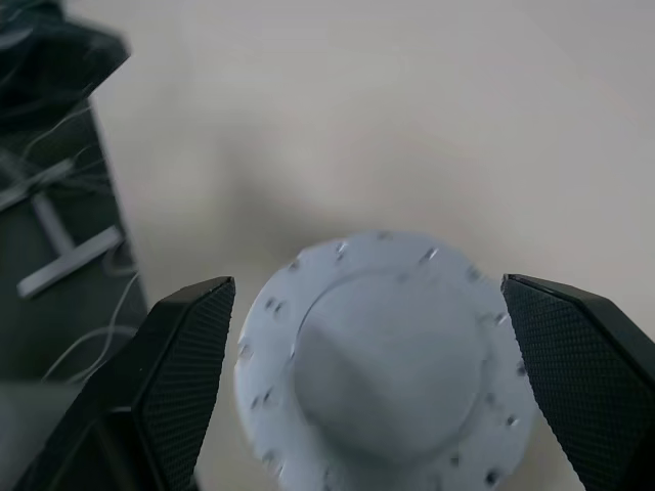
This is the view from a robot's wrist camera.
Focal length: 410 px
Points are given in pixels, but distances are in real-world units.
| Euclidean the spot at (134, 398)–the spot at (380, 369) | 78 millimetres |
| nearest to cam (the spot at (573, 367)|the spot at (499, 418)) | the spot at (573, 367) |
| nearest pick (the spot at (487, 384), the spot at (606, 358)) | the spot at (606, 358) |
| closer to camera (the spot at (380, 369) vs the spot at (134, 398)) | the spot at (134, 398) |
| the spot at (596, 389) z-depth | 67 millimetres |
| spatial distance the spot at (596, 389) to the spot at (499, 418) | 50 millimetres |
